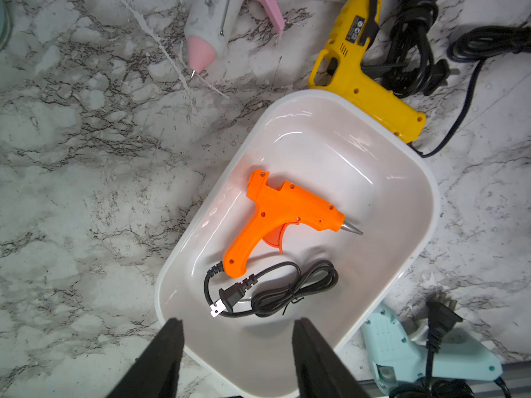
Prompt: To center the yellow glue gun at pixel (356, 28) on the gripper's axis, what sideways and vertical motion is required? A rough figure will do. Write numbers in words.
Response: One hundred four millimetres to the right and one hundred twenty-seven millimetres up.

Prompt: Quick sanity check: is the orange glue gun at pixel (287, 205) closer than 200 millimetres to the end effector tips? Return a boolean.
Response: True

Prompt: what's the forward distance to the yellow glue gun at pixel (356, 28) from the fingertips along the gripper's pointing direction
A rough figure will do. Write numbers in words.
Response: One hundred sixty-eight millimetres.

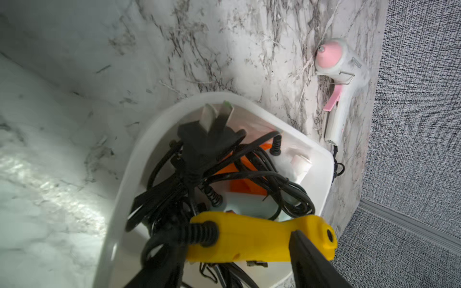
Prompt: To center the white glue gun on the gripper's axis, what sideways and vertical motion is required? A rough figure will do. Write numbers in words.
Response: One hundred thirty-seven millimetres to the right and eighty-four millimetres up.

Prompt: what's the forward distance to the white glue gun from the fingertips along the gripper's pointing direction
A rough figure will do. Write numbers in words.
Response: One hundred seventy-six millimetres.

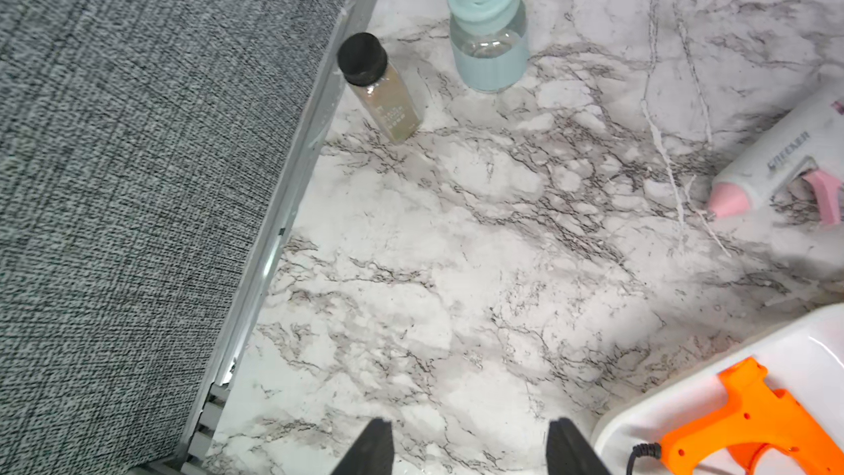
Prompt: To center the white glue gun at pixel (810, 145) on the gripper's axis, what sideways and vertical motion is required? A rough figure will do. Write numbers in words.
Response: Two hundred eighty-nine millimetres to the right and thirty millimetres up.

Prompt: what's the forward distance to the pink nose from the fingertips along the gripper's pointing direction
A rough figure will do. Write numbers in words.
Response: Two hundred seven millimetres.

